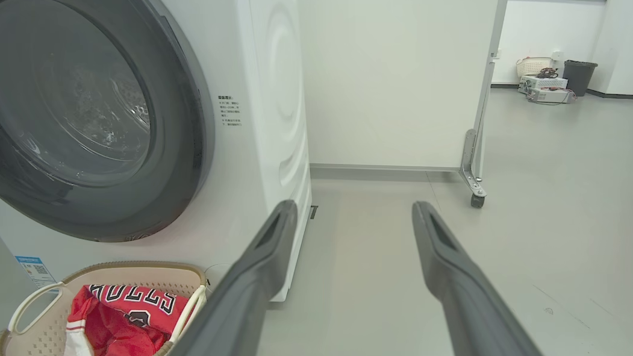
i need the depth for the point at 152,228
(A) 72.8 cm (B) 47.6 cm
(B) 47.6 cm
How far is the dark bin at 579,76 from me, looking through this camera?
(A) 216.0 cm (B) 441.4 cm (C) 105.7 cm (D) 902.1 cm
(A) 216.0 cm
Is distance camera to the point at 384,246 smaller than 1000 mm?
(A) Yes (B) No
(A) Yes
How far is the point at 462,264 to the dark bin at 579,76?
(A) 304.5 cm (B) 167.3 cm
(A) 304.5 cm
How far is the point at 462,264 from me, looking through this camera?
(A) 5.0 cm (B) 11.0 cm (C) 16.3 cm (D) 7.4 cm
(D) 7.4 cm
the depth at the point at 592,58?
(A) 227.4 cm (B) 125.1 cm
(A) 227.4 cm
